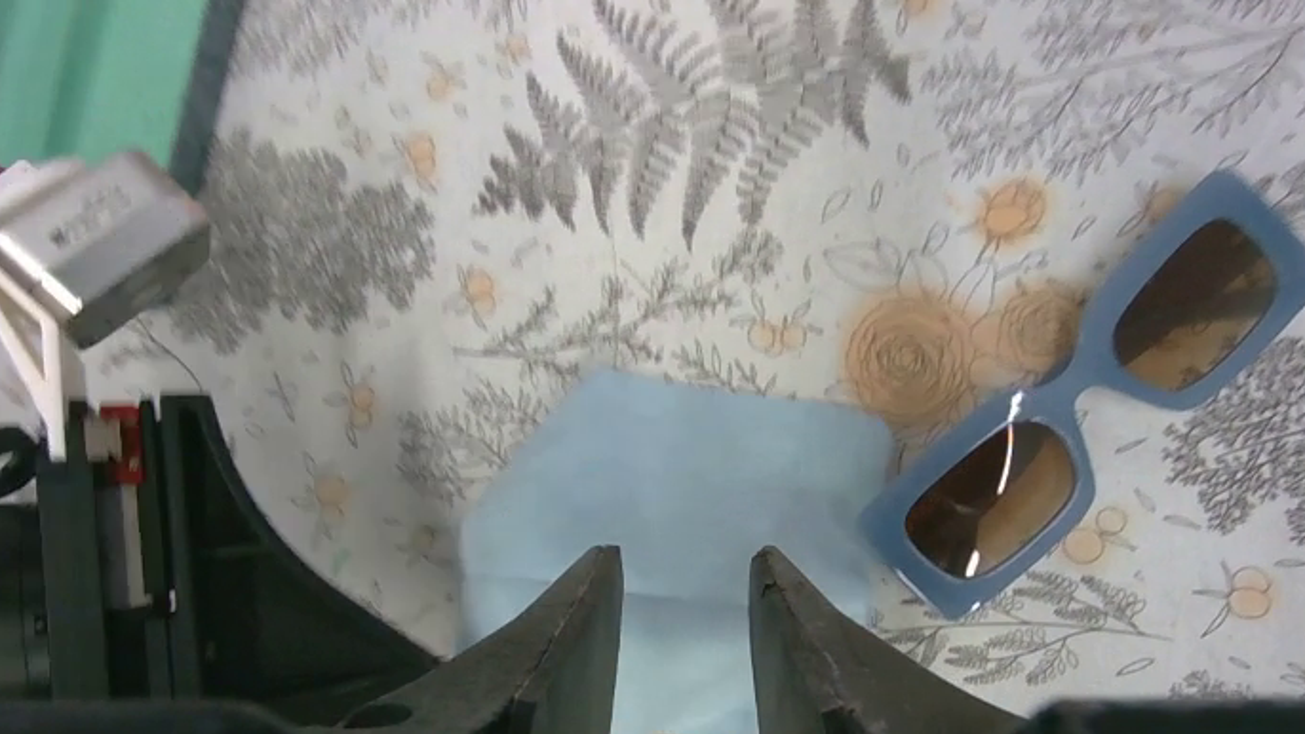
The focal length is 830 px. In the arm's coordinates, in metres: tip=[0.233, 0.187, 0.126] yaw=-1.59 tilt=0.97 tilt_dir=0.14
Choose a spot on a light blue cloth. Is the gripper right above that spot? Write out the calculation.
Light blue cloth: at (670, 470)
Where the gripper would land: (772, 549)
Offset right in the picture ≈ -0.034 m
Offset up in the picture ≈ 0.026 m
Picture right, in the arm's axes = (cos(yaw), sin(yaw)) = (cos(-1.59), sin(-1.59)) = (-0.019, -1.000)
Picture up, in the arm's axes = (-sin(yaw), cos(yaw)) = (1.000, -0.019)
Move = offset right × picture right + offset up × picture up = -0.034 × (-0.019, -1.000) + 0.026 × (1.000, -0.019) = (0.027, 0.034) m
Goal = tip + move = (0.233, 0.187) + (0.027, 0.034) = (0.260, 0.221) m
Length of the move = √(0.027² + 0.034²) = 0.043 m
Lined up (within 0.02 m)? 0.043 ≥ 0.02, so no
